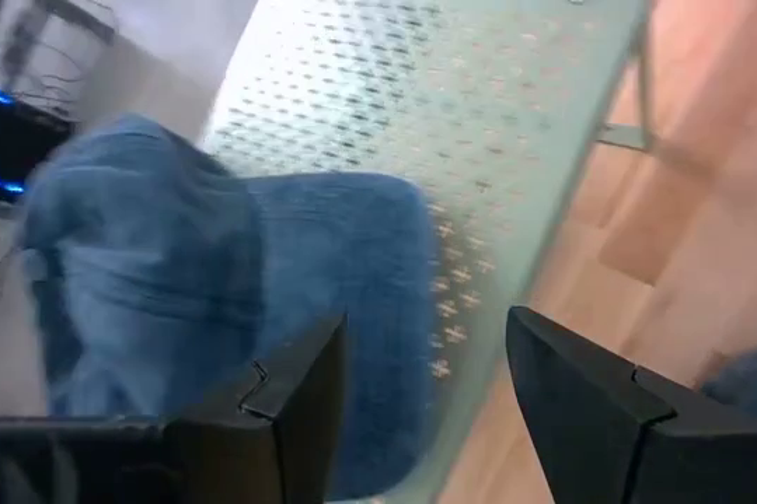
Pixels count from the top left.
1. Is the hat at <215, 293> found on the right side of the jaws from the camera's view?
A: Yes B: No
B: No
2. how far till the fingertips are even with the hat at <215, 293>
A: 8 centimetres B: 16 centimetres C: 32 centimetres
A: 8 centimetres
